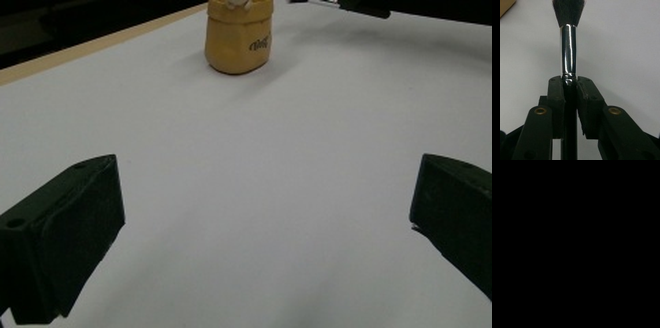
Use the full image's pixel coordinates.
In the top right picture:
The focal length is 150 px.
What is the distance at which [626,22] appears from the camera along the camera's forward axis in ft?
0.625

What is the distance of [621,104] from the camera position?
157 millimetres

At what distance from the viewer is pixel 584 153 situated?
13.4 cm

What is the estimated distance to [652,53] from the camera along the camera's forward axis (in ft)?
0.596

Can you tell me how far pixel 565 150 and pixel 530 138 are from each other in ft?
0.124

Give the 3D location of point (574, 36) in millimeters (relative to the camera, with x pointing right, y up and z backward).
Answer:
(-4, 27, -89)

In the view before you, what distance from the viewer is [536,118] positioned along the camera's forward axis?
6.0 cm

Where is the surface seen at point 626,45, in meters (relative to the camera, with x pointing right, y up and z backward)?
(0.053, 0.040, -0.180)

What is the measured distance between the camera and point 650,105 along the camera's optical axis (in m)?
0.161

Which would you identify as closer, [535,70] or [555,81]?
[555,81]

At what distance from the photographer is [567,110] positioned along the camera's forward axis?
0.085m

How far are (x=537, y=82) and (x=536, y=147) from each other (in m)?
0.111

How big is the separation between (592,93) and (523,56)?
0.112 metres

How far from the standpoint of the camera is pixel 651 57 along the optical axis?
18.0 cm

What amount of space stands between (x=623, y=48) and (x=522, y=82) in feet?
0.399

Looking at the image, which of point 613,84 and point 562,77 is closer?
point 562,77
